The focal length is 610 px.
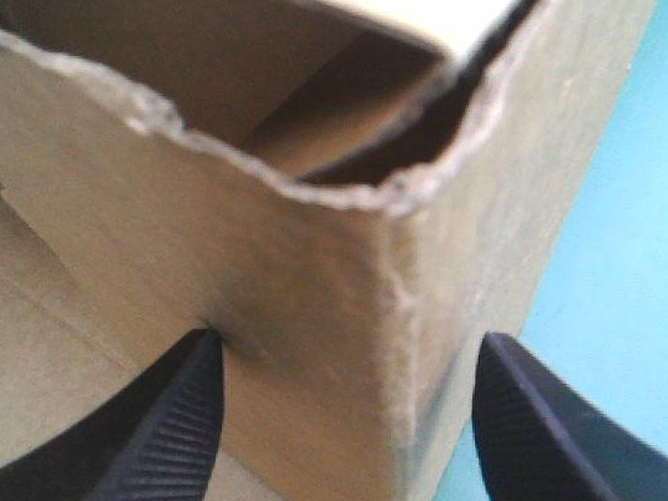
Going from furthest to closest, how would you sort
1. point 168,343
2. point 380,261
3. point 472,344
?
1. point 168,343
2. point 472,344
3. point 380,261

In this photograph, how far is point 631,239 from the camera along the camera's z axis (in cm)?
26.2

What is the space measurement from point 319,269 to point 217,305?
4.4 cm

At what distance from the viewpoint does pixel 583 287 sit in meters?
0.253

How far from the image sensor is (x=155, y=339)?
18.3 centimetres

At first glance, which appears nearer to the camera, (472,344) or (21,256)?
(472,344)

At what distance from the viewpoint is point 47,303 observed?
0.263 metres

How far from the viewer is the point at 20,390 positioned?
0.808 ft

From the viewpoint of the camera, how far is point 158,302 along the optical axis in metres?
0.143

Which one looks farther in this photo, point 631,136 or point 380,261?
point 631,136

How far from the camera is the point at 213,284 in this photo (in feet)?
0.347

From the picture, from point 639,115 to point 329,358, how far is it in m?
0.258

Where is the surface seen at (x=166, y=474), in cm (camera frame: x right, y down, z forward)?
(-2.4, 3.2, 9.1)

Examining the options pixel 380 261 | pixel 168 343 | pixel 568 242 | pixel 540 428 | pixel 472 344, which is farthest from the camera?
pixel 568 242

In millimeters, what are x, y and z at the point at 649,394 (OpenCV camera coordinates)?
(116, 53, 231)

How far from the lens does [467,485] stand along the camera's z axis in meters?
0.220

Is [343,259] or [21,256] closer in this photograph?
[343,259]

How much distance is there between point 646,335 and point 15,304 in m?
0.255

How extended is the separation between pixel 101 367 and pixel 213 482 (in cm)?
6.5

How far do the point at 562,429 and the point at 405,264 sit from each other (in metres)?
0.037

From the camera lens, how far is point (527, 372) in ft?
0.332

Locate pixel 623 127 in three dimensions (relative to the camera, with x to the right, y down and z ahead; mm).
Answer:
(137, -58, 289)
